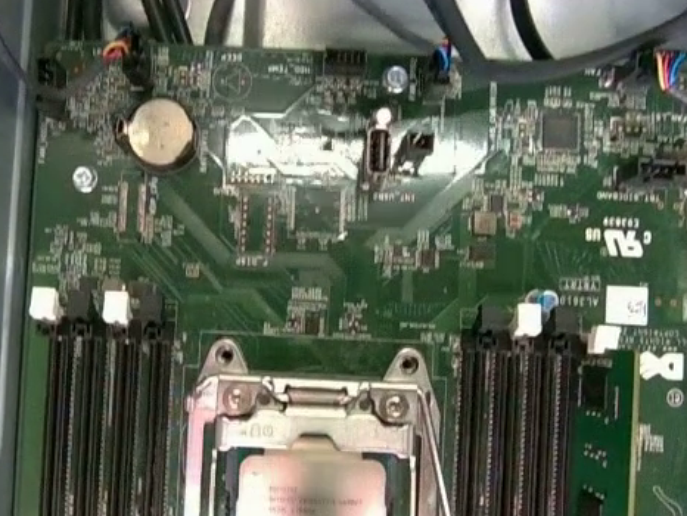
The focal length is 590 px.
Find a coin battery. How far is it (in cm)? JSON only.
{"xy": [157, 133], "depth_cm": 17.5}
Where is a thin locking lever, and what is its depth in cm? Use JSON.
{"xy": [443, 500], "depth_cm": 17.4}
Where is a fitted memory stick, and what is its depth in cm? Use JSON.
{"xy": [593, 513], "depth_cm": 15.8}
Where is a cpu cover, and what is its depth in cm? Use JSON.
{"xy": [210, 469], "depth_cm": 17.4}
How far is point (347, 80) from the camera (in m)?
0.180
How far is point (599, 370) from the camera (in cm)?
15.9
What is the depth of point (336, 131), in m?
0.180
